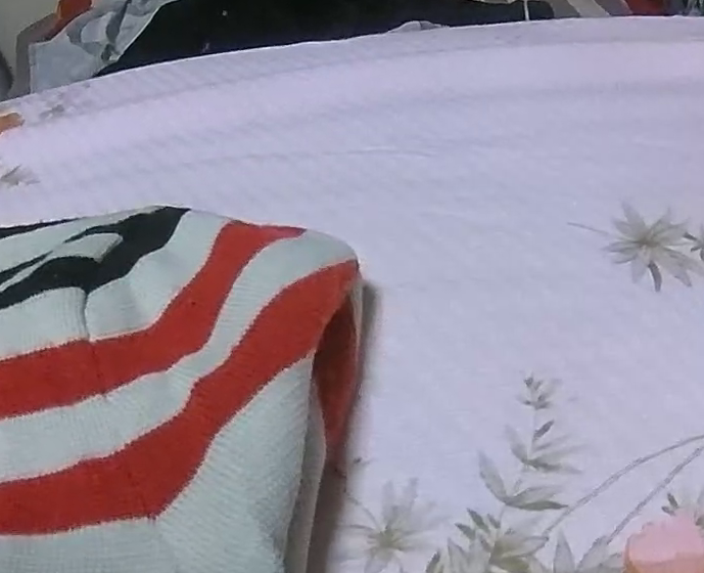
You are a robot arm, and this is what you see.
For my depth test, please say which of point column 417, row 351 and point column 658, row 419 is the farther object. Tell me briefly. Point column 417, row 351 sits farther back.
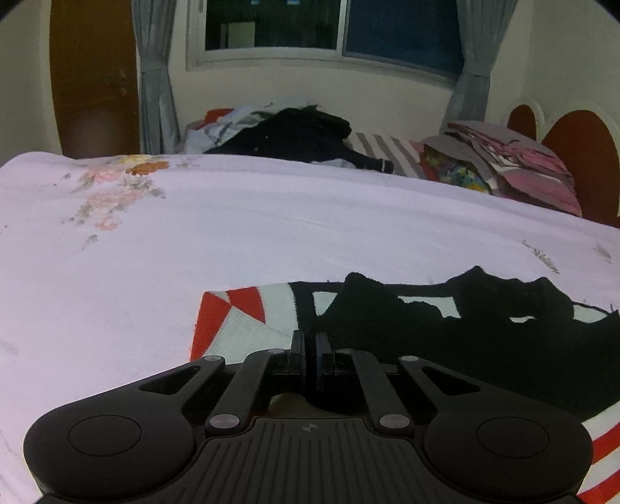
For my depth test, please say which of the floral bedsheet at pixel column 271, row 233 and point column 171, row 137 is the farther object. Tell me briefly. Point column 171, row 137 sits farther back.
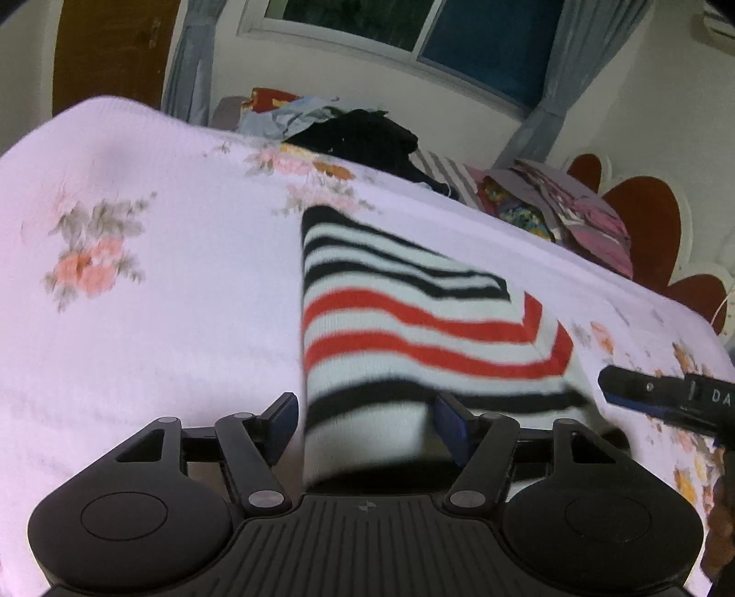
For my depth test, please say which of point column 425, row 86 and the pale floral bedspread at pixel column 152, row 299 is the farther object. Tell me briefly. Point column 425, row 86 sits farther back.
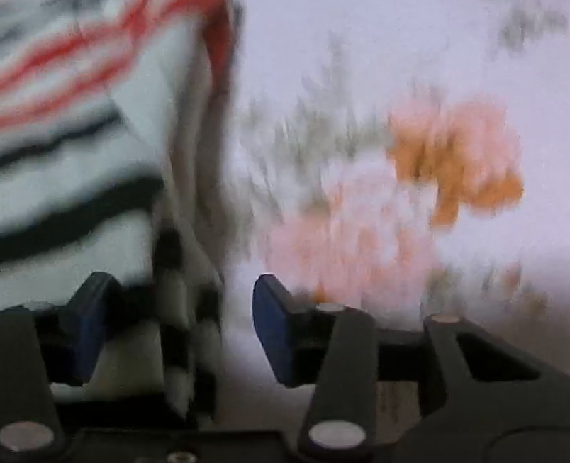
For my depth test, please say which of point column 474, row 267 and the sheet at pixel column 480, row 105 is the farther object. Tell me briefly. The sheet at pixel column 480, row 105 sits farther back.
